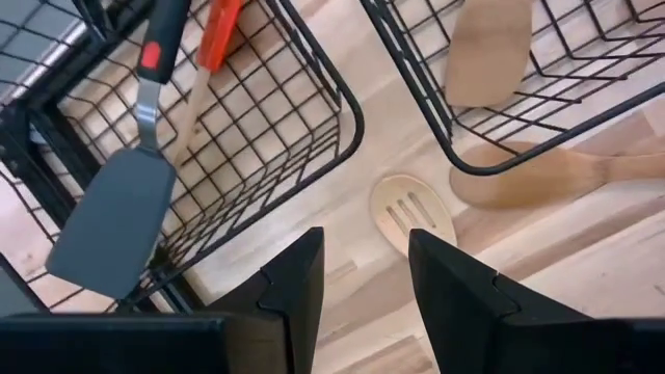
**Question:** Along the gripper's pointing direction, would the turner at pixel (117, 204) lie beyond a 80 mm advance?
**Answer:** yep

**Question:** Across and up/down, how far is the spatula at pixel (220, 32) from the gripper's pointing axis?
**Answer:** left by 106 mm / up by 83 mm

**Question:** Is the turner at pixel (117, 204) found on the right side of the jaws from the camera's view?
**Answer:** nope

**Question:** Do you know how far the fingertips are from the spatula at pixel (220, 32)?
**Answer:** 248 mm

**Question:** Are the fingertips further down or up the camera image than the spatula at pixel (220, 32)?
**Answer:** down

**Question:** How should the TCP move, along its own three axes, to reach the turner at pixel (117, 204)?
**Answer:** left by 196 mm / down by 53 mm / forward by 167 mm

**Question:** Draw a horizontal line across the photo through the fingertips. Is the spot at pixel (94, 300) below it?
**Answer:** yep

